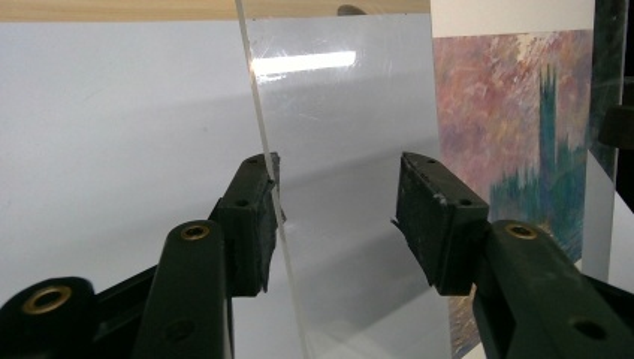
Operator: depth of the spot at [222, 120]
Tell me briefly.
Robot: Somewhere near 0.256 m.
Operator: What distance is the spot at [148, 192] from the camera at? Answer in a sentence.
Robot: It's 0.215 m away.
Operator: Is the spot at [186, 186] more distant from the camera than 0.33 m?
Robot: No.
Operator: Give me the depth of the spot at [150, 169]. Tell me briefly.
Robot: Somewhere near 0.220 m.
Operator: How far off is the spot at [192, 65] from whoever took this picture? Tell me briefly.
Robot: Somewhere near 0.266 m.
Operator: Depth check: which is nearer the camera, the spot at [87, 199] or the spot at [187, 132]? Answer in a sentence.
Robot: The spot at [87, 199] is closer.
